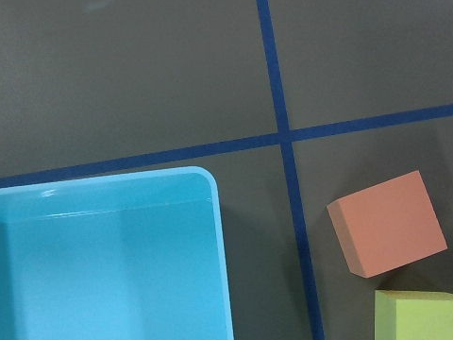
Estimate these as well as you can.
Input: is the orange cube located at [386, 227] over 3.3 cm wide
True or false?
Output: true
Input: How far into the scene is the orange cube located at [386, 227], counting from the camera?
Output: 31.7 cm
